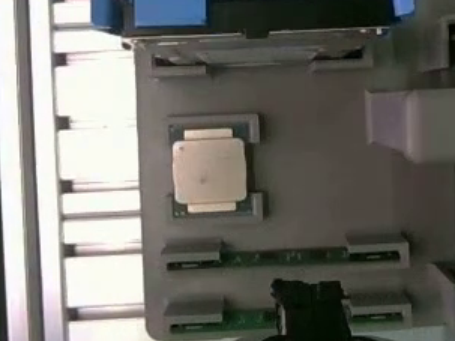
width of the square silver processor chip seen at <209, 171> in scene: 0.044 meters.
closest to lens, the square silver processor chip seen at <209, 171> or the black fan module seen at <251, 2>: The black fan module.
